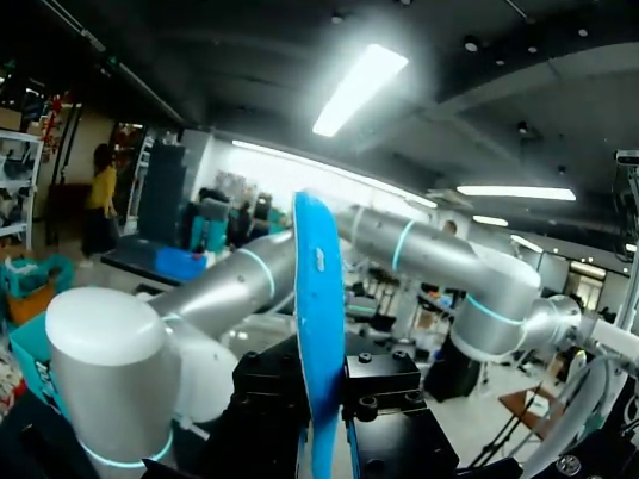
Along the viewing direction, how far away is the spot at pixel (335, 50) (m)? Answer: Approx. 2.11 m.
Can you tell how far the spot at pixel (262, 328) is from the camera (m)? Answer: Approx. 2.36 m.
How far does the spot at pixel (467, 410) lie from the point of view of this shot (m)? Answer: Approx. 1.58 m.
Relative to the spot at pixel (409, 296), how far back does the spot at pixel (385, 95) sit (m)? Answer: Approx. 0.77 m.
